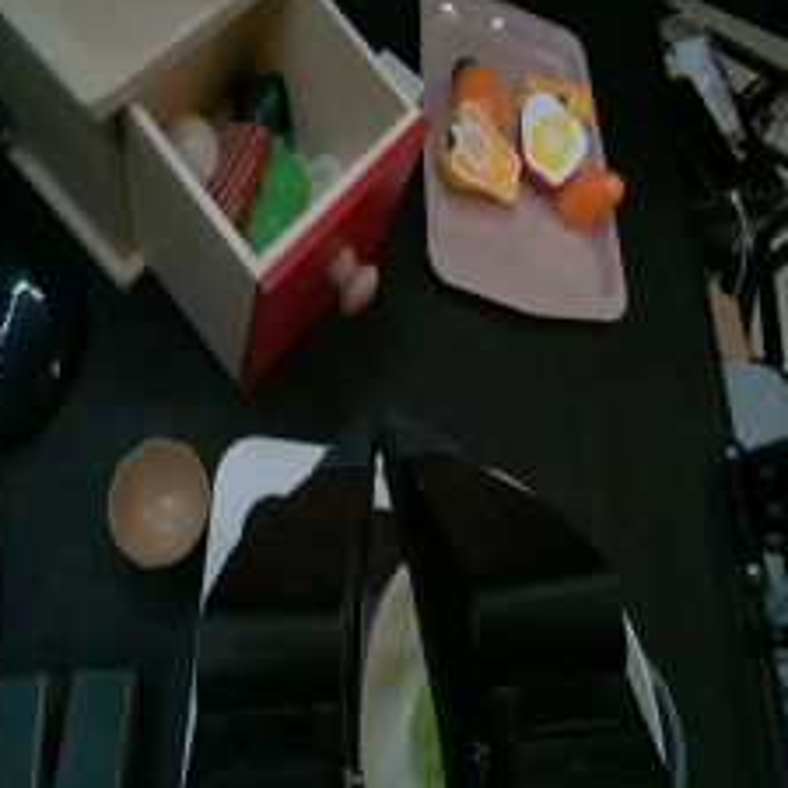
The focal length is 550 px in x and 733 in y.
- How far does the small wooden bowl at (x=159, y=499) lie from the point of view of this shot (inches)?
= 9.9
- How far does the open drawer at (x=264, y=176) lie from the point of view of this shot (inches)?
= 11.7
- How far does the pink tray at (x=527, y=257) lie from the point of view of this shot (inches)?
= 15.2
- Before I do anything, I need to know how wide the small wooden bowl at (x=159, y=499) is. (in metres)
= 0.041
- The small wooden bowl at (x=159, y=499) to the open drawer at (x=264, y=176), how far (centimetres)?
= 13.8
